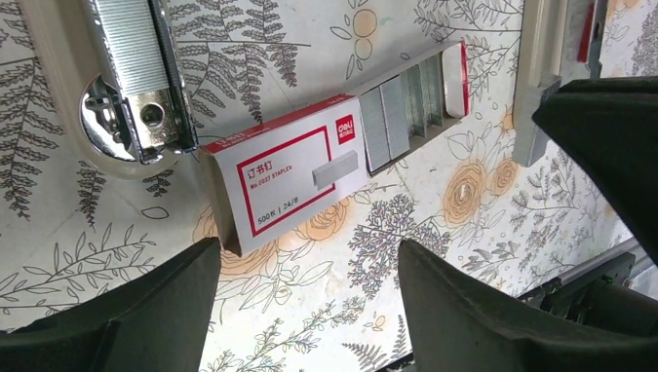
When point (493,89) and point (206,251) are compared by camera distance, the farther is point (493,89).
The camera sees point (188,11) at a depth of 129 mm.
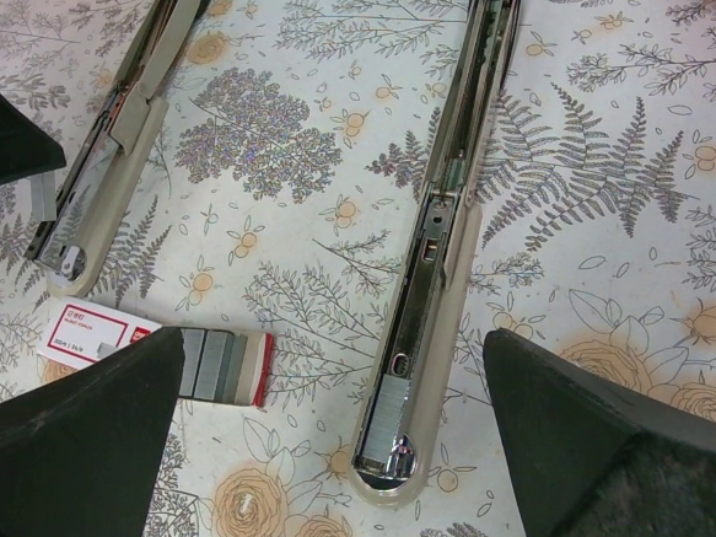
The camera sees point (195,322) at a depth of 300 mm.
